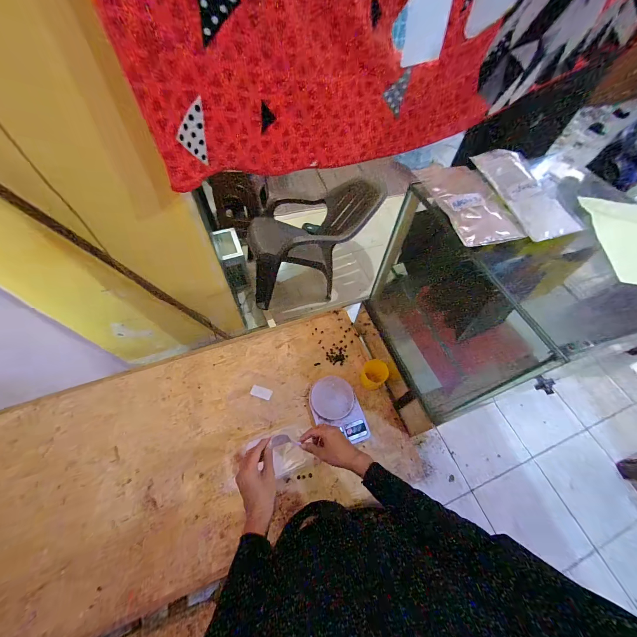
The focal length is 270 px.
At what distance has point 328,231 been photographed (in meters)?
1.738

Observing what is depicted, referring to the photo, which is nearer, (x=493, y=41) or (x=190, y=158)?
(x=190, y=158)

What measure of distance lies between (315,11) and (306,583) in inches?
46.64

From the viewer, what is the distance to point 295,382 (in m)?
0.836

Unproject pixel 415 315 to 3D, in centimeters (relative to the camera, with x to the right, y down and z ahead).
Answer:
(25.3, -0.9, 70.0)

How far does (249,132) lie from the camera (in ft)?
2.581

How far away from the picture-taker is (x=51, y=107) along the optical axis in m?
0.585

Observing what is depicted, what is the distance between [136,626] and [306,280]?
1718mm

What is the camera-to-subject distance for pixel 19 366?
0.957 m

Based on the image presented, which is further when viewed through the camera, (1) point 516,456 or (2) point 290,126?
(1) point 516,456

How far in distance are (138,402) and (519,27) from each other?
1728 mm

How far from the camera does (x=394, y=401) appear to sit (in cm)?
83.5

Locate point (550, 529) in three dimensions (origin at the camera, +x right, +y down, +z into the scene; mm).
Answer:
(1118, 1021, 1297)

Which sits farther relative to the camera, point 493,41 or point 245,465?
point 493,41

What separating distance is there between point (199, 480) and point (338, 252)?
1.672 m

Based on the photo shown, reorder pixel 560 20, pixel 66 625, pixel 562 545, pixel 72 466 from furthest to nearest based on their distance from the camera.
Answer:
pixel 562 545 → pixel 560 20 → pixel 72 466 → pixel 66 625

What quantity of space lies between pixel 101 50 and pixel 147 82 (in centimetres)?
14.9

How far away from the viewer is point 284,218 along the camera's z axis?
2.376 metres

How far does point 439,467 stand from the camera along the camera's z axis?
138.7 cm

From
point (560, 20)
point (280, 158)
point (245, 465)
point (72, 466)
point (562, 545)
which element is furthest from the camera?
point (562, 545)

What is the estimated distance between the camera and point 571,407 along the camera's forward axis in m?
1.618

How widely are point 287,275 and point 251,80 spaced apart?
1.280 meters

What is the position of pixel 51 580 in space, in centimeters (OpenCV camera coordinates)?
(-59.6, 58.4, 59.9)
